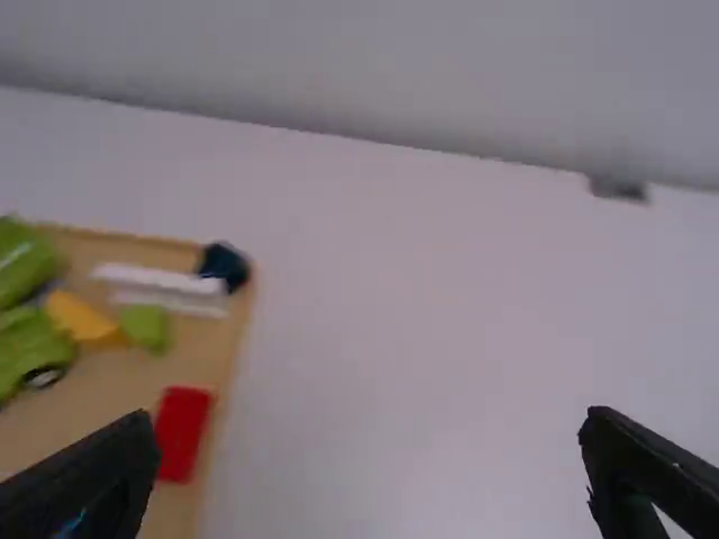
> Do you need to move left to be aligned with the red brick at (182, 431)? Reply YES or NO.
YES
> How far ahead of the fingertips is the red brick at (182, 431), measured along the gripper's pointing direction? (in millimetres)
160 millimetres
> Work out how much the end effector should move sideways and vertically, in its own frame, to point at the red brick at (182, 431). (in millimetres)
134 millimetres to the left, 166 millimetres down
